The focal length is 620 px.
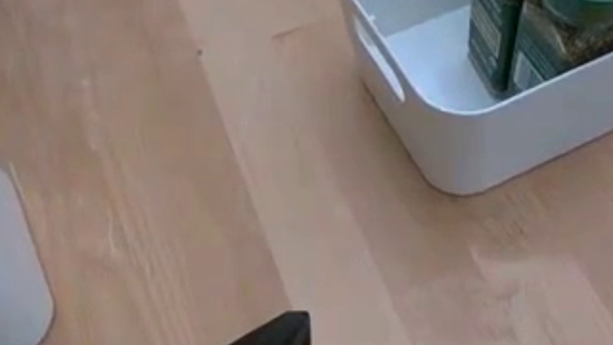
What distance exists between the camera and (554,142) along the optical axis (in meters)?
0.310

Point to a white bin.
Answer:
[428,92]

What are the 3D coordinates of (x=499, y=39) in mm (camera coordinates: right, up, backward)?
(99, 69, -314)

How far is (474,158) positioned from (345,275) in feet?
0.286

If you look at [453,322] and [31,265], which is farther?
[31,265]

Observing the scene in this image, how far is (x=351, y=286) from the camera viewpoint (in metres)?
0.309

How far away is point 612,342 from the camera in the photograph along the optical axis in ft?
0.883

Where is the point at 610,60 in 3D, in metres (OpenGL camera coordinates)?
(0.134, 0.050, -0.261)

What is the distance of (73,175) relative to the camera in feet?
1.232

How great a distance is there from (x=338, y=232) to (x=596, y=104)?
147mm

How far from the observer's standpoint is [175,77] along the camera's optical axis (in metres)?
0.405

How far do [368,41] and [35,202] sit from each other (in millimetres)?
204

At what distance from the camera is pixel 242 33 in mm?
418

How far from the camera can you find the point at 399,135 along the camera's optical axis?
348 mm

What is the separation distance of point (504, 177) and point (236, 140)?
15.4 centimetres

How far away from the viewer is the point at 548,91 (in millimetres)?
260

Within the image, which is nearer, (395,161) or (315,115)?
(395,161)

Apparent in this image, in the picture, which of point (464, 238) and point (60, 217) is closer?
point (464, 238)
